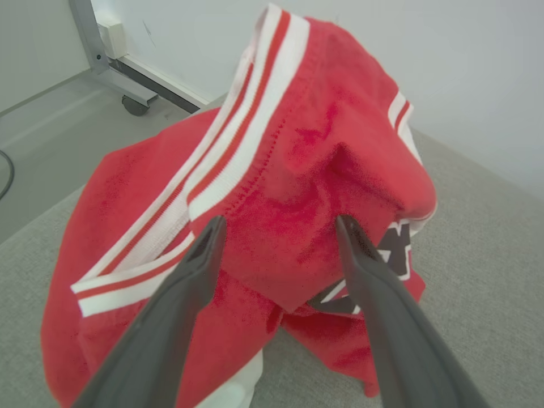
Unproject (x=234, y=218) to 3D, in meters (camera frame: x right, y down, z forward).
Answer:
(-0.014, 0.006, 0.106)

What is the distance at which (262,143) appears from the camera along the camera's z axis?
0.097 meters

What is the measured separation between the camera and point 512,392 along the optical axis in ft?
0.520

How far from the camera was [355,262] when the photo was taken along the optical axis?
0.083 meters

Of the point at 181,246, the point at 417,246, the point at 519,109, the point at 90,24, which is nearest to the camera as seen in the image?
the point at 181,246

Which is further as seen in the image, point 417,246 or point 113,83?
point 113,83

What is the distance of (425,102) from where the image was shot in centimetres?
44.7

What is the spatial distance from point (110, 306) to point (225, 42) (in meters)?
0.611

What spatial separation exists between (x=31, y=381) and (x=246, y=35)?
1.949ft

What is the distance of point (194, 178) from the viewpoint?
4.60 inches

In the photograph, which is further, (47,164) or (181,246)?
(47,164)

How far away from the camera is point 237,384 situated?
0.448 feet

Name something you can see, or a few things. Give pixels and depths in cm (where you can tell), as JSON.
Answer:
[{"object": "garment", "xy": [312, 141], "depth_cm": 9.1}, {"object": "black cable", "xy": [1, 193]}, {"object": "small wheel", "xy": [134, 105], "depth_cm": 75.8}, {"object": "floor", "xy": [28, 141], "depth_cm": 67.1}, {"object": "white wall", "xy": [510, 85], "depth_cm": 37.4}]

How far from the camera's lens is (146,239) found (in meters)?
0.148

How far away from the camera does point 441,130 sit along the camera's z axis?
458 mm

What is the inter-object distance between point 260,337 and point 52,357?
0.093 metres

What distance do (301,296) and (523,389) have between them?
0.589 feet

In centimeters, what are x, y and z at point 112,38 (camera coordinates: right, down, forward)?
(-41.4, -43.1, 72.4)
